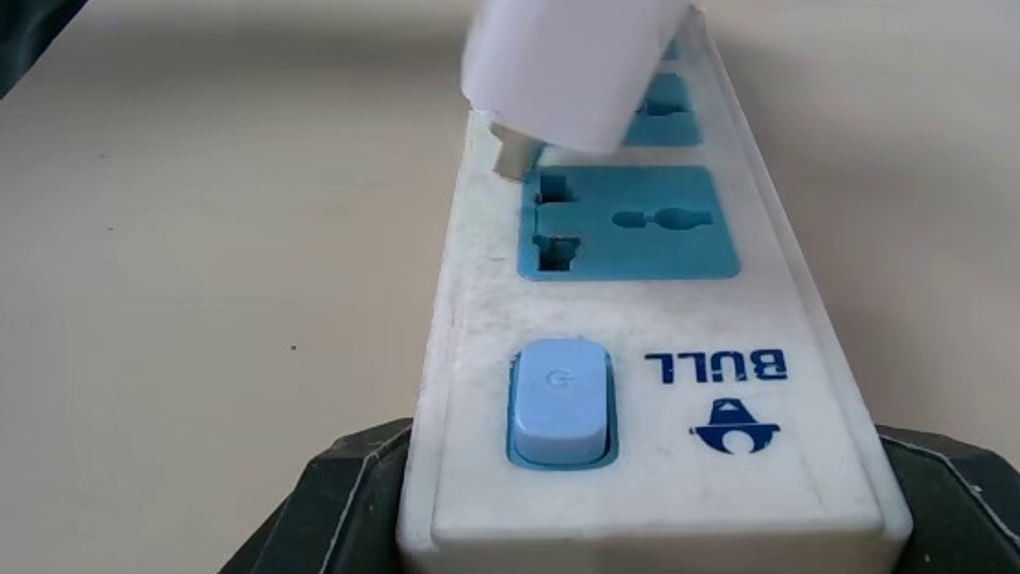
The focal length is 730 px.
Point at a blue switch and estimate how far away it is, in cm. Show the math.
Location: (557, 405)
Endpoints: (510, 403), (612, 403)
Span in the image = 612 - 510 = 102 px
Real span ≈ 1.1 cm
Depth = focal length × real span / span in the image = 730 × 1.1 / 102 = 7.9 cm
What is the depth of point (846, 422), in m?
0.081
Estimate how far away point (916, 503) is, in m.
0.077
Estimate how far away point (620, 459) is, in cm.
7.9
